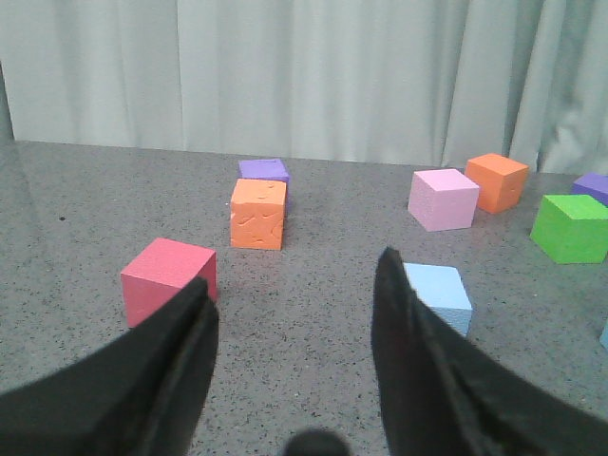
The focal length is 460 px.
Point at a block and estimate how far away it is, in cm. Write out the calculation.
Pixel: (167, 263)
Opposite edges: (123, 289), (215, 259)
Size in pixels = √((215 - 123)² + (289 - 259)²) = 97 px
Real size ≈ 8.2 cm
Distance from the camera = focal length × real size / size in pixels = 460 × 8.2 / 97 = 38.9 cm
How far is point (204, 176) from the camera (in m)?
0.720
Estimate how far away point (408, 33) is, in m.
0.706
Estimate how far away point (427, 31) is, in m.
0.705
